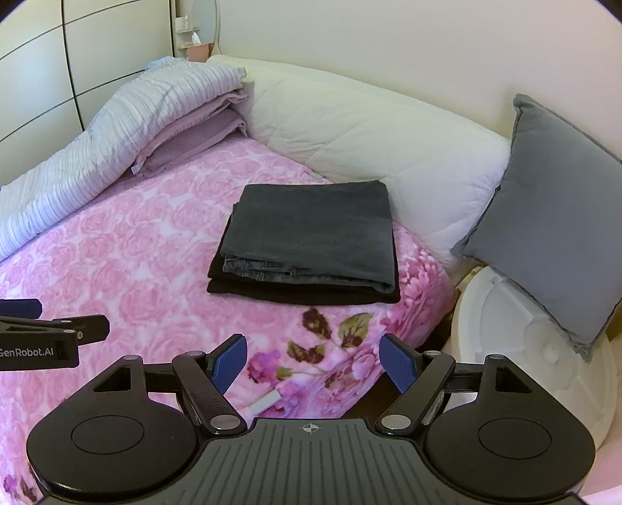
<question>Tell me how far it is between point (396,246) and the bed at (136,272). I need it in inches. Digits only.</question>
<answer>22.6</answer>
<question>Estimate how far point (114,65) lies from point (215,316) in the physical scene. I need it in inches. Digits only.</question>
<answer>91.5</answer>
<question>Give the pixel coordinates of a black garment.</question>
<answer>(303,293)</answer>
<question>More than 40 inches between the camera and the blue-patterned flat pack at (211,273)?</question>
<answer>not visible</answer>
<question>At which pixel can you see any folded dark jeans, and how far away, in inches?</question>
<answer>(311,237), 20.2 inches</answer>
